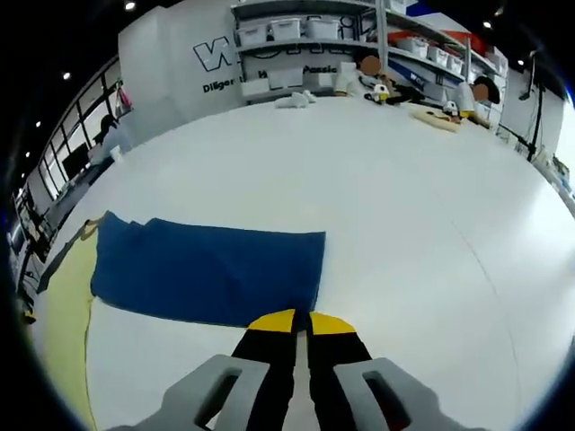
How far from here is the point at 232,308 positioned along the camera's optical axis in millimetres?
132

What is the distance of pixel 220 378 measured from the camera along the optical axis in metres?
0.046

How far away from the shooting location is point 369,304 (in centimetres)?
12.6

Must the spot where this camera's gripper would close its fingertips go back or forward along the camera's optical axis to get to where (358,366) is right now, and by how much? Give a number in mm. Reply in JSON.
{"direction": "back", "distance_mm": 73}

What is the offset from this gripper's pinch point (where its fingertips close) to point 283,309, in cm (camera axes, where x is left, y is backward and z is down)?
(2.2, -0.2, 0.7)

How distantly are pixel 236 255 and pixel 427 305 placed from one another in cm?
17.2

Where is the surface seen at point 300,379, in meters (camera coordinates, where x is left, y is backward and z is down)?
(-0.001, -0.093, 0.100)

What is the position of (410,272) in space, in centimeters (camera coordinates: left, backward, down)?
(-9.6, -14.0, 4.1)

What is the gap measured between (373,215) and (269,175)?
0.153 m

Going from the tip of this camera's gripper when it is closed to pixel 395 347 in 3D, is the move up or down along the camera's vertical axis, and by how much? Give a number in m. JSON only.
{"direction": "down", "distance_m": 0.030}

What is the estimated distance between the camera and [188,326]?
12.1 centimetres

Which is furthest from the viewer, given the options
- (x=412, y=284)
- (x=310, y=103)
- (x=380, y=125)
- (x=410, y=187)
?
(x=310, y=103)

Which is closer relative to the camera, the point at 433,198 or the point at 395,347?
the point at 395,347

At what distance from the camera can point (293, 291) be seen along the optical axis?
14.0 cm

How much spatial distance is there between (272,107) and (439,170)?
653 mm

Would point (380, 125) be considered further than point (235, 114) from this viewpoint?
No

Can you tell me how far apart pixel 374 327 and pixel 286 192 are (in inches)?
6.89

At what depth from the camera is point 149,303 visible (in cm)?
13.2

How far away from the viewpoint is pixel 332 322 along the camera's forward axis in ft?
0.296

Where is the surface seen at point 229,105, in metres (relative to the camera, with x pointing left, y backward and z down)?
(0.894, -1.995, -1.553)

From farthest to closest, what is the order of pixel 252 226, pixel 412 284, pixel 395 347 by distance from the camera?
pixel 252 226 > pixel 412 284 > pixel 395 347

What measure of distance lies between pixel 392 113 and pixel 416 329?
2.214ft

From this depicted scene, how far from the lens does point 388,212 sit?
191 mm

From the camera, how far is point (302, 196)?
0.221 m

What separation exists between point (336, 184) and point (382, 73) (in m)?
1.657

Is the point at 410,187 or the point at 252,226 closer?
the point at 252,226

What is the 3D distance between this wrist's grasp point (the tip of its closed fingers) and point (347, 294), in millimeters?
27
